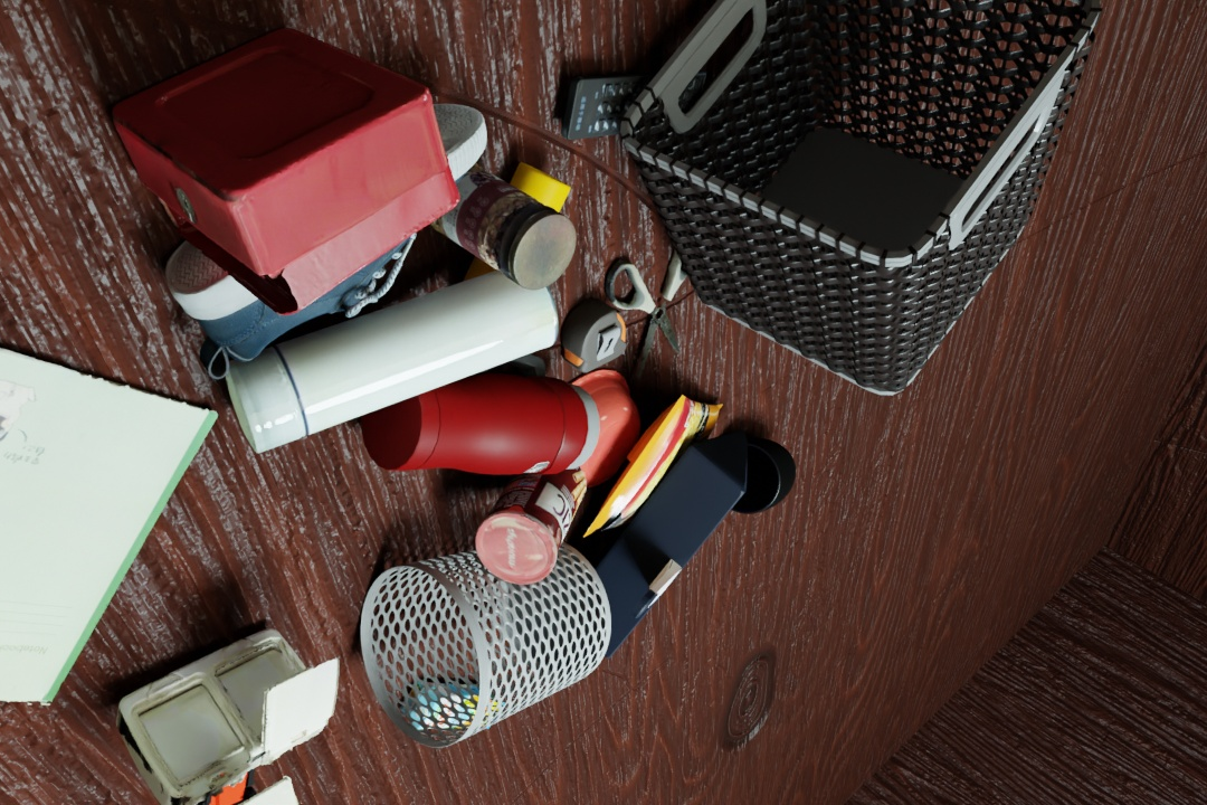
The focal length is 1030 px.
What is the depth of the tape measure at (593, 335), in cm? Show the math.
Edge pixels: (588, 297), (588, 372)
Actual size parallel to the image plane ≈ 6.6 cm
Apparent size = 372 - 297 = 75 px
Distance = focal length · actual size / apparent size = 1030 · 6.6 / 75 = 90.6 cm
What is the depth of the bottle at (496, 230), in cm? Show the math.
Edge pixels: (457, 181), (574, 254)
Actual size parallel to the image plane ≈ 9.6 cm
Apparent size = √((574 - 457)² + (254 - 181)²) = 138 px
Distance = focal length · actual size / apparent size = 1030 · 9.6 / 138 = 71.7 cm
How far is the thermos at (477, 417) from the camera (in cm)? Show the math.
Edge pixels: (359, 422), (597, 420)
Actual size parallel to the image plane ≈ 19.5 cm
Apparent size = √((597 - 359)² + (422 - 420)²) = 238 px
Distance = focal length · actual size / apparent size = 1030 · 19.5 / 238 = 84.4 cm
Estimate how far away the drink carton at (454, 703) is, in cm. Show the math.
Edge pixels: (404, 709), (503, 705)
Actual size parallel to the image plane ≈ 10.4 cm
Apparent size = √((503 - 404)² + (709 - 705)²) = 99 px
Distance = focal length · actual size / apparent size = 1030 · 10.4 / 99 = 108.2 cm
